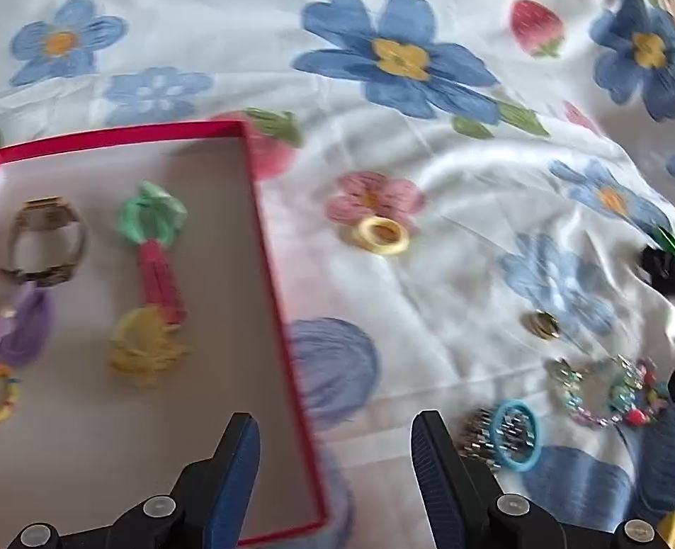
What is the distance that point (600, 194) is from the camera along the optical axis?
0.436m

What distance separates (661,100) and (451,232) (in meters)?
0.651

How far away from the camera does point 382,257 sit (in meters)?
0.301

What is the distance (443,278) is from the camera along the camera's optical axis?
0.297 metres

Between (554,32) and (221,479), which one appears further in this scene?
(554,32)

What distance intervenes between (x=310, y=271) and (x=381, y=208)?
0.098 meters

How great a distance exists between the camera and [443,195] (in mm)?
359

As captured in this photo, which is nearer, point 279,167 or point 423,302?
point 423,302

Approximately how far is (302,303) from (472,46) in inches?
21.60

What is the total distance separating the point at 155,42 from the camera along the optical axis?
0.430 meters

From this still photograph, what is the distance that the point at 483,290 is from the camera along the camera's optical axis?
0.963 ft

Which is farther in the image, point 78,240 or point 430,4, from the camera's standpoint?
point 430,4

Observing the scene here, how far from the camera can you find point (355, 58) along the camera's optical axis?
513 millimetres

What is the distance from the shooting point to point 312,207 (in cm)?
33.3

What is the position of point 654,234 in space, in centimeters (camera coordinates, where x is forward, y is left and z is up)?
(39.5, -35.5, 5.3)

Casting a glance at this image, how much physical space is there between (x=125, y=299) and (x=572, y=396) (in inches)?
10.68

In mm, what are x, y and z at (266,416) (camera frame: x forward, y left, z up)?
(191, 33, -65)

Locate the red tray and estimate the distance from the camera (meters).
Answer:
(104, 441), 0.170 meters
